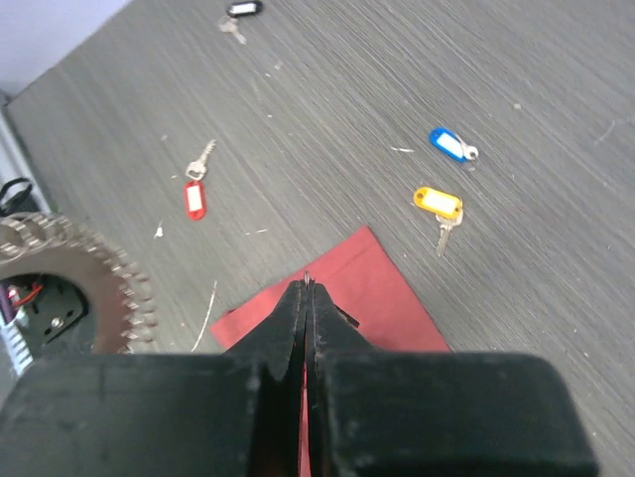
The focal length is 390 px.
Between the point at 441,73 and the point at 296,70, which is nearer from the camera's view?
the point at 441,73

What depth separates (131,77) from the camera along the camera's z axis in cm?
51.5

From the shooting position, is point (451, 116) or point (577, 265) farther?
point (451, 116)

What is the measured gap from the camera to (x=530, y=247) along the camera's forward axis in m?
0.367

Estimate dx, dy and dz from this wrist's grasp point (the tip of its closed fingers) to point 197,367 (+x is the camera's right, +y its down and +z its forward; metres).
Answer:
(-0.008, -0.007, -0.115)

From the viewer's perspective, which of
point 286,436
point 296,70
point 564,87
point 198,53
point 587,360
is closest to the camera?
point 286,436

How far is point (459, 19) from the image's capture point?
430 mm

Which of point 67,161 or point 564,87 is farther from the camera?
point 67,161

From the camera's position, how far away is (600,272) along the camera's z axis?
1.149 feet

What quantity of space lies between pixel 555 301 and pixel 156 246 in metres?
0.420

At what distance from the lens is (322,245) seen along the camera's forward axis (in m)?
0.411

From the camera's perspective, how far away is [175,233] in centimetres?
45.3

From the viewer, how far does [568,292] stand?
13.88 inches

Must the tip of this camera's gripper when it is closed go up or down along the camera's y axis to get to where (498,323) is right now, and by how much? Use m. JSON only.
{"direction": "down", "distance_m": 0.057}

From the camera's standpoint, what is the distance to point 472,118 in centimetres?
40.5

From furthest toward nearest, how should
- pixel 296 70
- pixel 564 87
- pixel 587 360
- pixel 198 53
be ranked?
pixel 198 53 > pixel 296 70 > pixel 564 87 > pixel 587 360

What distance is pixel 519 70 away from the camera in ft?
1.326

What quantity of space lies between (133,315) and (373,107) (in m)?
0.322

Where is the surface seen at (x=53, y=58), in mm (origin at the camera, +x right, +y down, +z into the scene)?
(-397, -283, 591)

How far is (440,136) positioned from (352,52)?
5.83 inches

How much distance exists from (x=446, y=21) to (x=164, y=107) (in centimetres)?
35.3

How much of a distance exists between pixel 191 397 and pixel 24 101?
689 mm

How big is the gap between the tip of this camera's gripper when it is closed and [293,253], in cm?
26.8

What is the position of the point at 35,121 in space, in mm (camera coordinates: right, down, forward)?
(-386, -169, 538)

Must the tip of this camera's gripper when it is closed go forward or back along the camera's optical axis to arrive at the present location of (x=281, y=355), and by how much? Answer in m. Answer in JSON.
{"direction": "back", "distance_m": 0.071}

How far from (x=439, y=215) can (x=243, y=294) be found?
219 mm

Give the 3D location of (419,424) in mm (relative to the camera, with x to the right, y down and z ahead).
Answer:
(9, 15, 31)
